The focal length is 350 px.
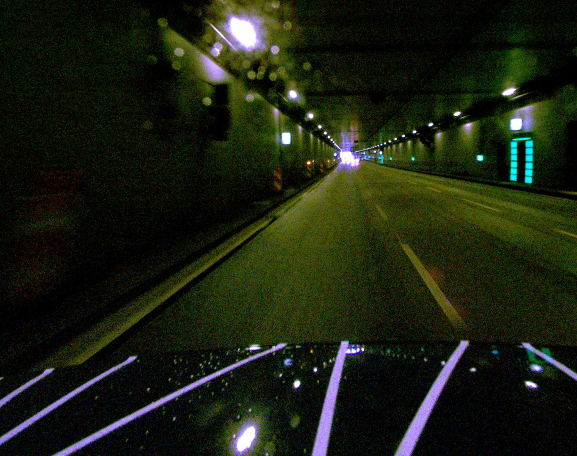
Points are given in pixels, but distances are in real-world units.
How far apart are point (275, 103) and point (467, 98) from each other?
37.3ft

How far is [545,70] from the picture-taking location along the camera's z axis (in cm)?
1214

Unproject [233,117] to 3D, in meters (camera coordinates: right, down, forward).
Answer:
(-1.67, -3.37, 10.90)

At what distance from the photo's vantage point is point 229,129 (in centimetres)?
1054

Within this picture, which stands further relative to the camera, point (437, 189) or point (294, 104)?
point (294, 104)

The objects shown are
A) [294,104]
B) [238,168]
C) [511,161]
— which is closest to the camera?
[238,168]

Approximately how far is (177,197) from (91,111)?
278 cm

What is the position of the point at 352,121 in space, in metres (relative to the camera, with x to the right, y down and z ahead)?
(5.79, -9.62, 31.01)

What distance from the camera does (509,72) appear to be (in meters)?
12.5

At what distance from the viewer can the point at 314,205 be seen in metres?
13.6

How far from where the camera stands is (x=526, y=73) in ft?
41.2

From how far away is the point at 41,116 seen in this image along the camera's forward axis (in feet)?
14.5

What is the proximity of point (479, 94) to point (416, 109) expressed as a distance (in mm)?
6079

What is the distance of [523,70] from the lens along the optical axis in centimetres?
1220

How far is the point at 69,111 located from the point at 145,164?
1.81 meters

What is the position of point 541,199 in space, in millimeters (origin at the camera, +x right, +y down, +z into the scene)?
(8768, -855, 11150)

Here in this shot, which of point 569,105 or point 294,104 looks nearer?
point 569,105

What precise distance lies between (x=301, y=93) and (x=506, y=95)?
38.1ft

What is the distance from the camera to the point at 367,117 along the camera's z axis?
92.4 ft

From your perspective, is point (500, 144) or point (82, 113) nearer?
point (82, 113)

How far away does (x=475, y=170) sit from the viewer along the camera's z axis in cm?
2306

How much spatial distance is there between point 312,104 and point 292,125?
1.88 meters

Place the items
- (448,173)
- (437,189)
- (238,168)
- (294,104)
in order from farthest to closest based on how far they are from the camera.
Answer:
1. (448,173)
2. (294,104)
3. (437,189)
4. (238,168)
